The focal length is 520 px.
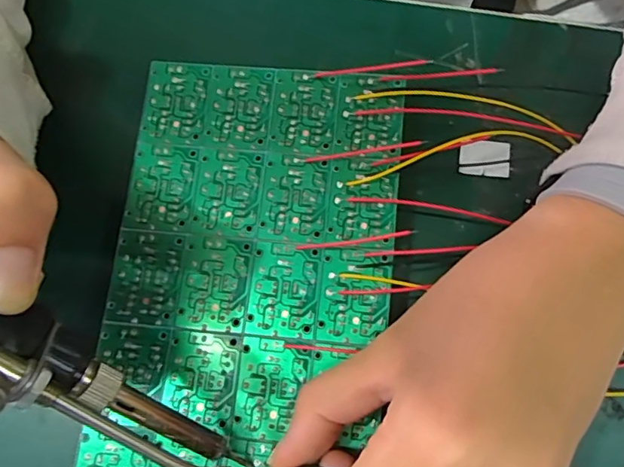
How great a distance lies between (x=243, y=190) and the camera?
7.91 inches

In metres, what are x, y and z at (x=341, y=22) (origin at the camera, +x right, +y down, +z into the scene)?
(0.013, -0.094, 0.234)

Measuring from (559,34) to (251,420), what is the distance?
200 millimetres

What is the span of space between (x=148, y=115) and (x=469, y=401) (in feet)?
0.527

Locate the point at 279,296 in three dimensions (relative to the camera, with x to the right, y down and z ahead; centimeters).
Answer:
(-1.2, 2.3, 19.1)

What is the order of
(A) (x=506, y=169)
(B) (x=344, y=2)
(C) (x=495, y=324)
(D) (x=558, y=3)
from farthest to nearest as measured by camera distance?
(D) (x=558, y=3) > (B) (x=344, y=2) > (A) (x=506, y=169) > (C) (x=495, y=324)

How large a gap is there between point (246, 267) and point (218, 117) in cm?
6.1

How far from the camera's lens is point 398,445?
4.76 inches

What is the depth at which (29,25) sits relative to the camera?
22.8cm

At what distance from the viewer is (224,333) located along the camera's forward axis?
0.189 m

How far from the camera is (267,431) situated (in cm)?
18.0

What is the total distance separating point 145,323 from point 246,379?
0.138ft

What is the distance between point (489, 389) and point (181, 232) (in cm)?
12.5

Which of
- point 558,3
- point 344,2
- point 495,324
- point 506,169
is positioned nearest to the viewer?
point 495,324

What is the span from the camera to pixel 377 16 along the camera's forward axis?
0.231 m

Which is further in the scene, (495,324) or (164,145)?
(164,145)

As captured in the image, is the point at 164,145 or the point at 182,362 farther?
the point at 164,145

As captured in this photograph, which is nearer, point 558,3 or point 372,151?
point 372,151

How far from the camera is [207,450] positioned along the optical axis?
165 mm

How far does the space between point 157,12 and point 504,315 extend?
20.4cm

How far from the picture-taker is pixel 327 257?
0.631ft

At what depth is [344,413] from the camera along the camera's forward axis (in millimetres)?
160

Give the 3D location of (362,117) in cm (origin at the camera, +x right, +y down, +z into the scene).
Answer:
(2.0, -4.5, 20.2)
